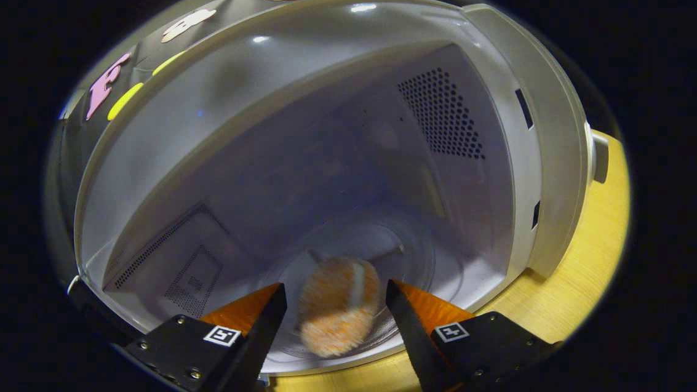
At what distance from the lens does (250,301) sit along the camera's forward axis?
10.1cm

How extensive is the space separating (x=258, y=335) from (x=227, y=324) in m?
0.018

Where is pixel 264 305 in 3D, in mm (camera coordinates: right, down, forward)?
(-53, 79, 99)

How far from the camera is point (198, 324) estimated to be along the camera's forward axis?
0.054m

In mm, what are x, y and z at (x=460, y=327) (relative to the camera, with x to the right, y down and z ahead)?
(55, 69, 61)

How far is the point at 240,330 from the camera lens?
66 mm

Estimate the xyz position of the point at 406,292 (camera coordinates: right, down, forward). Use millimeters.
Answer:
(41, 74, 116)

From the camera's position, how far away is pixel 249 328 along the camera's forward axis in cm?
7.0

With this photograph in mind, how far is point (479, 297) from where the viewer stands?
0.103 meters

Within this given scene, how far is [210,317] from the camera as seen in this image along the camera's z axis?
0.070m

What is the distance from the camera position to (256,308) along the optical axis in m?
0.093

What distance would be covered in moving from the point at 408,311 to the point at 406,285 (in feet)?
0.105

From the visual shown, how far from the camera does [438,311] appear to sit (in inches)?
3.41

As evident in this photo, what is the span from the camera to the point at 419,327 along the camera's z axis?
0.247ft
